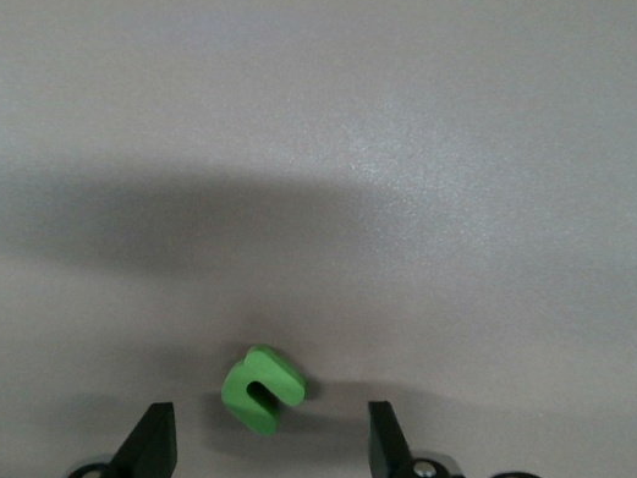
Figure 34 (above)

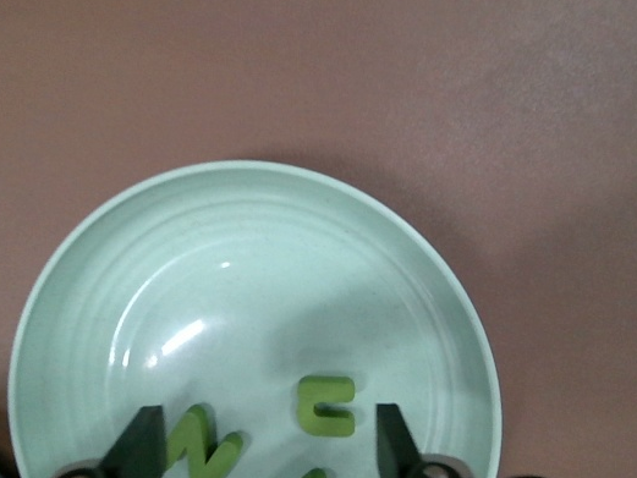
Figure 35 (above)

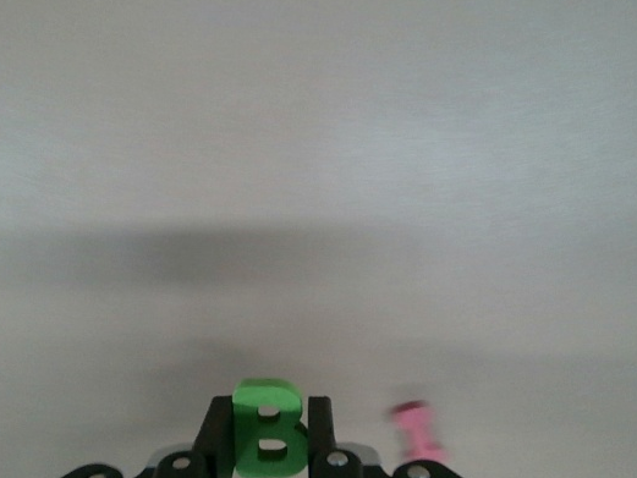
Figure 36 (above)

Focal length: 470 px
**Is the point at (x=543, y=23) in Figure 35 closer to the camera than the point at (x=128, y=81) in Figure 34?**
No.

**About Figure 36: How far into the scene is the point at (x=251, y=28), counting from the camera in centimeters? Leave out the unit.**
23.0

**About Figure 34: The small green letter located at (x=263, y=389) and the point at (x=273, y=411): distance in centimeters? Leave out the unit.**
0.8

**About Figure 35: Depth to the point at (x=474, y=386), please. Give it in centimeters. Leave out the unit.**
17.9

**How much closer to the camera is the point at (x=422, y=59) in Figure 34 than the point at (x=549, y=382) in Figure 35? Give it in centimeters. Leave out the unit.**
4.0

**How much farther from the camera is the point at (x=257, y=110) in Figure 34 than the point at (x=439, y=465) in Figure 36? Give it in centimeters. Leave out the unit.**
4.6

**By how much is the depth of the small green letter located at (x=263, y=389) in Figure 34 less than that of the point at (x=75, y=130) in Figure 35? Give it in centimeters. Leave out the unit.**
5.3

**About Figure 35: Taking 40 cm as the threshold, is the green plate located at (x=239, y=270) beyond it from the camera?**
No.

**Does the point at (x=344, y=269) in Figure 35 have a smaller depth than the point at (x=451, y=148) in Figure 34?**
No.

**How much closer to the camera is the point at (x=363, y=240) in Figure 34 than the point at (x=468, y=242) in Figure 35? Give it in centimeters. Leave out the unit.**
3.9

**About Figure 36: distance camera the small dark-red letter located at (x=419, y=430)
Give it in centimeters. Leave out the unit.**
23.4

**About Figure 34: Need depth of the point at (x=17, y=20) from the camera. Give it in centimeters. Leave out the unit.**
15.2

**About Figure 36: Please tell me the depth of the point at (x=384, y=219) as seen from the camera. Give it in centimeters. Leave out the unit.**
23.5

